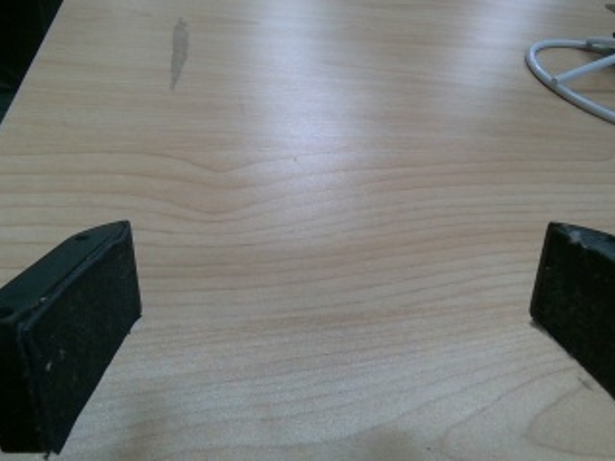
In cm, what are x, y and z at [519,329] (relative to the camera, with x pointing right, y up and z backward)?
(7.5, -3.5, -15.0)

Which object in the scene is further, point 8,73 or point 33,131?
point 8,73

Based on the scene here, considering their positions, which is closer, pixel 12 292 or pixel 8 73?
pixel 12 292

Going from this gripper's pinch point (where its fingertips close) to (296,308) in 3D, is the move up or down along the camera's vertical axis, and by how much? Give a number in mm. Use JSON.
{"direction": "down", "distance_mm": 19}

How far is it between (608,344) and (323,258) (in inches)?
3.66

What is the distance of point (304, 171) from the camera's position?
0.618ft

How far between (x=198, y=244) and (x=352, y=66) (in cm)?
17.4

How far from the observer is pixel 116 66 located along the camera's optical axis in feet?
0.73

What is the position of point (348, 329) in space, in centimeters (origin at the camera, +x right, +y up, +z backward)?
(1.3, -3.3, -13.8)

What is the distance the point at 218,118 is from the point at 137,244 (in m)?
0.09

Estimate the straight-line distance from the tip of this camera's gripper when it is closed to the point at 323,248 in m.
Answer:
0.05

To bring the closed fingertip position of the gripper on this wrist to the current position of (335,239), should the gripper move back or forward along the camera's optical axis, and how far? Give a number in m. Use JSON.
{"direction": "forward", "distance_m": 0.050}

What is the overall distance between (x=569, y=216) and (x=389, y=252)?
0.10 metres

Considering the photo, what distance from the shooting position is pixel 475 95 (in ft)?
0.88

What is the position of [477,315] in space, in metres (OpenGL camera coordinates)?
(0.061, -0.031, -0.151)

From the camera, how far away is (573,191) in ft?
0.70

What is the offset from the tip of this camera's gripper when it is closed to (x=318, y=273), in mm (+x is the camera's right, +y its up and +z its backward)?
(-2, -8, -37)

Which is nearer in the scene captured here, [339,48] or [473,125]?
[473,125]

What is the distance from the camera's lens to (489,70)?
0.30 m

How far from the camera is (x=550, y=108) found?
0.27 meters

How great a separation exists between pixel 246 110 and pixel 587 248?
170 millimetres

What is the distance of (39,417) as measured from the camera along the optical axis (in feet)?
0.20

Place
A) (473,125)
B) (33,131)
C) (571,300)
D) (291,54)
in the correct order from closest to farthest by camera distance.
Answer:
1. (571,300)
2. (33,131)
3. (473,125)
4. (291,54)

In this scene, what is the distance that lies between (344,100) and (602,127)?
0.17m

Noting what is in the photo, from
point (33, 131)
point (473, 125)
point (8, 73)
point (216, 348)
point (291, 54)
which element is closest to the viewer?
point (216, 348)

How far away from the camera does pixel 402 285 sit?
0.506 ft

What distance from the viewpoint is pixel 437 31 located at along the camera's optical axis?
333 millimetres
